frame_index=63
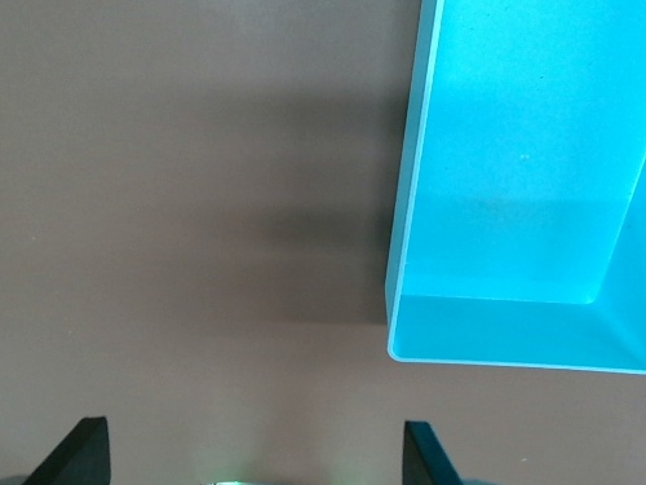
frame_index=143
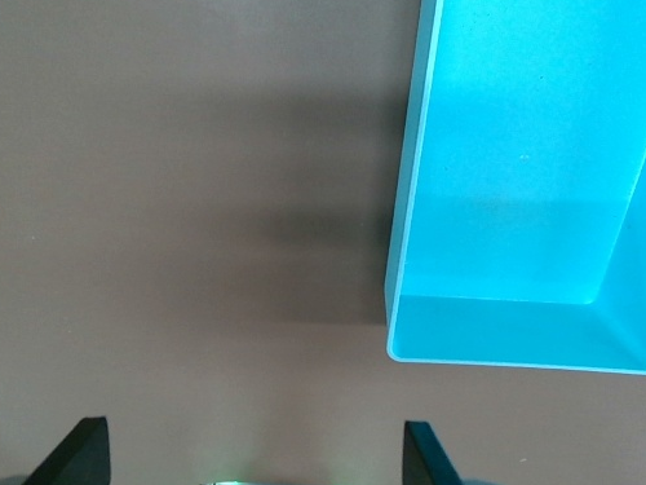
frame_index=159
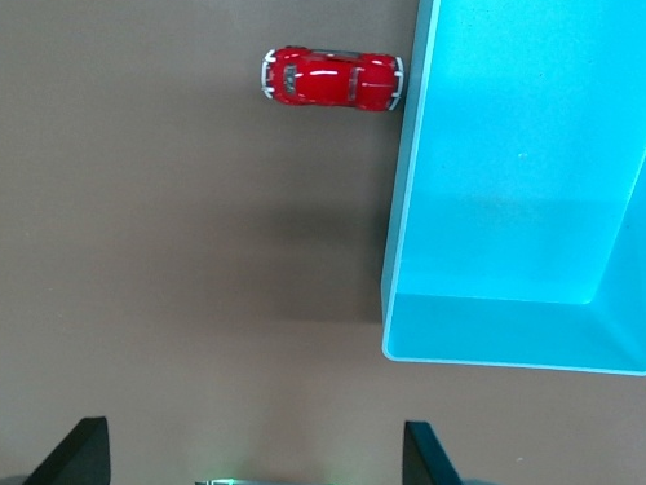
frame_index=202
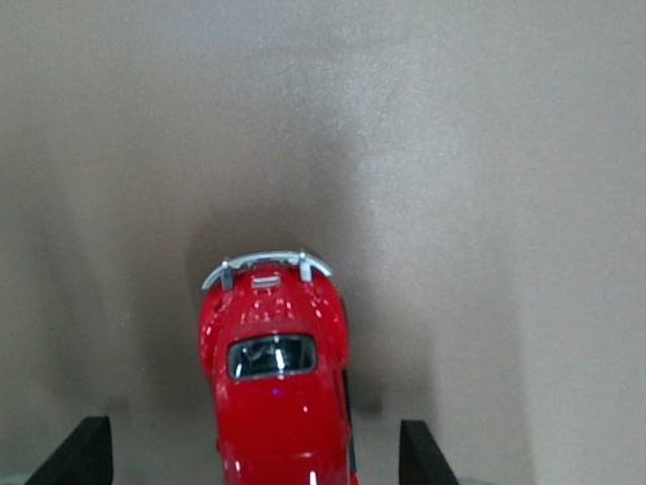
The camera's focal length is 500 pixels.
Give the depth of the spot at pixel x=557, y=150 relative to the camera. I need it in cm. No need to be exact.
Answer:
17
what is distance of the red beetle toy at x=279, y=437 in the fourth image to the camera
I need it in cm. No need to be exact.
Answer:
12
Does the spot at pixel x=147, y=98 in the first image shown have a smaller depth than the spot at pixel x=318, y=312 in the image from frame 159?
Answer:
yes
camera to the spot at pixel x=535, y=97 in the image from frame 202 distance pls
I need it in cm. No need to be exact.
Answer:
16
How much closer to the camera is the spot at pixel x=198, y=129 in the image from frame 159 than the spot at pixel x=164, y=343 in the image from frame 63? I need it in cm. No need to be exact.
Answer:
10
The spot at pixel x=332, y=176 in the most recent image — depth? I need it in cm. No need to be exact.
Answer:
16
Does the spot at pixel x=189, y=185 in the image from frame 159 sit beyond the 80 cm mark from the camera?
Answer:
no
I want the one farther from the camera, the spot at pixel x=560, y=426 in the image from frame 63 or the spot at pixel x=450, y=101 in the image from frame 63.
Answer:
spot at pixel x=560, y=426 in the image from frame 63
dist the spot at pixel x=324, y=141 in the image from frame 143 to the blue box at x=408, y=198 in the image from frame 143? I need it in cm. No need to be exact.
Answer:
12
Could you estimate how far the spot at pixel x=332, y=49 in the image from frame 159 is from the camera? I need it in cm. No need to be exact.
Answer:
42
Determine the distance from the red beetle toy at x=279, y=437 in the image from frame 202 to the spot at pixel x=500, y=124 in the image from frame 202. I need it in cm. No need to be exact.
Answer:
12
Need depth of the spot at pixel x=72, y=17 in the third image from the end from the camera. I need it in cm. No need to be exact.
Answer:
41
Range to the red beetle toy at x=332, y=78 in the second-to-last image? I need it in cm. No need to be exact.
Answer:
40
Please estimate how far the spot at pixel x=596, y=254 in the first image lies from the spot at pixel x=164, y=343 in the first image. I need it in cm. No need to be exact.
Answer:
46
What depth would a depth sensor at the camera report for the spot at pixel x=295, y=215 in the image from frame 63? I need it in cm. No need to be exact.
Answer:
49
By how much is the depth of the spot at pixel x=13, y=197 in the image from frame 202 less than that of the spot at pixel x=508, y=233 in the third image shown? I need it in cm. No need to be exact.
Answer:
34
